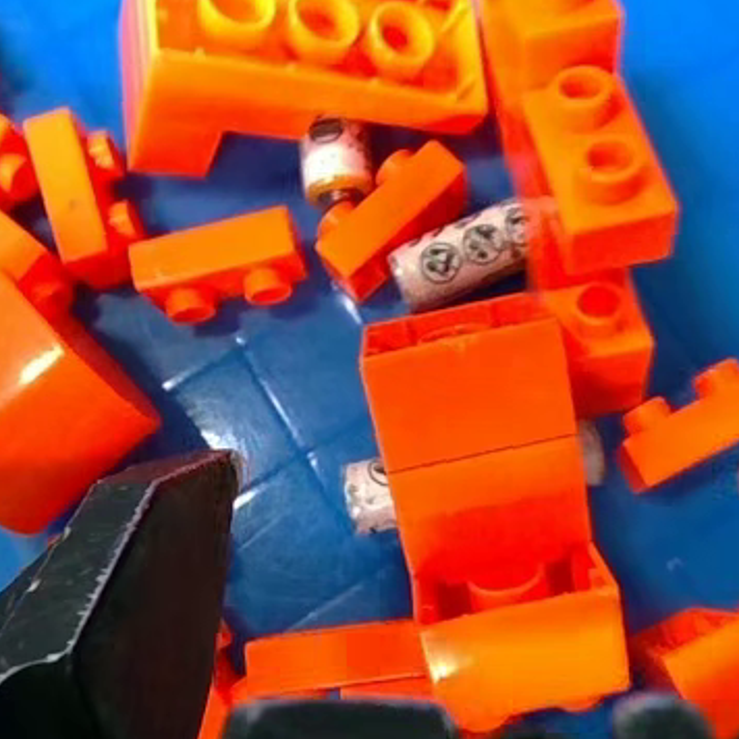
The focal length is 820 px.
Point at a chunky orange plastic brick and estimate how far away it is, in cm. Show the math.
Position in the image: (79, 167)
Edges: (62, 108), (112, 285)
Size in pixels = sqrt((112 - 62)**2 + (285 - 108)**2) = 184 px
True size ~ 3.2 cm
Depth = focal length * true size / size in pixels = 820 * 3.2 / 184 = 14.3 cm
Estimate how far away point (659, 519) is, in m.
0.147
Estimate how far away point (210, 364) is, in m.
0.155
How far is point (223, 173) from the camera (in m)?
0.161
